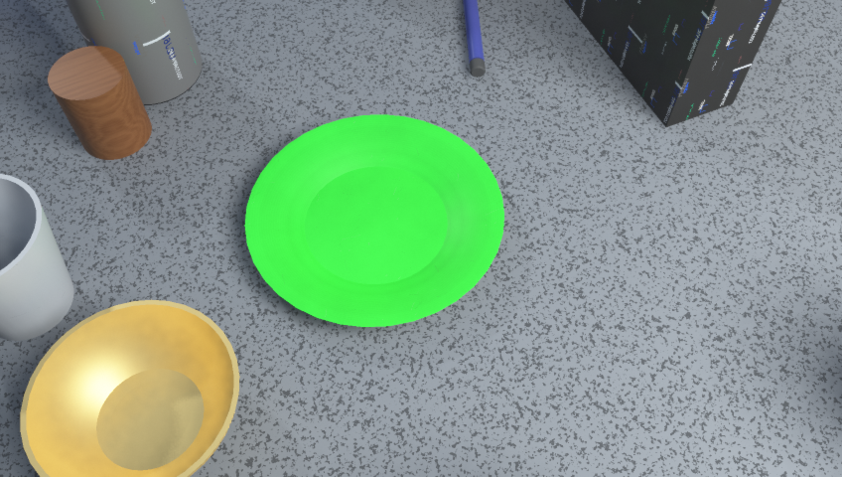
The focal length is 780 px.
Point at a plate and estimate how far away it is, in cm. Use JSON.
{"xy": [374, 221], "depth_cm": 52.1}
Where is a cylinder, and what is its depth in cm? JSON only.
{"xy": [100, 101], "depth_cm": 51.1}
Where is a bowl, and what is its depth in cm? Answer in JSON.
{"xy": [131, 395], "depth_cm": 45.4}
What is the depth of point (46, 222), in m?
0.441
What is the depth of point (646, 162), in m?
0.553
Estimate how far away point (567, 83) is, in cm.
59.6
